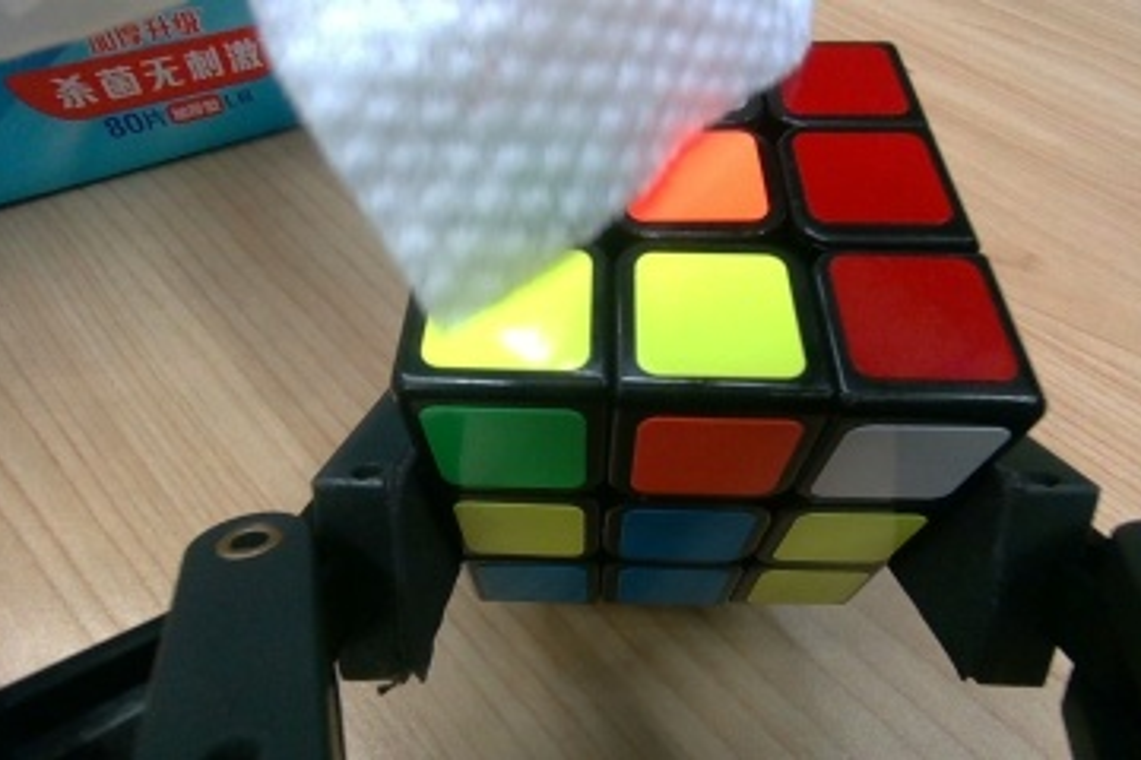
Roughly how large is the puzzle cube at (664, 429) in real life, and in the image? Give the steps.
Physical span ~ 6.1 cm
Endpoints: (469, 557), (972, 231)
Span in pixels = sqrt((972 - 469)**2 + (557 - 231)**2) = 599 px
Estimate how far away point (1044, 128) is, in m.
0.221
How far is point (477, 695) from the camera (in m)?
0.115
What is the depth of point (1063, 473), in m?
0.064
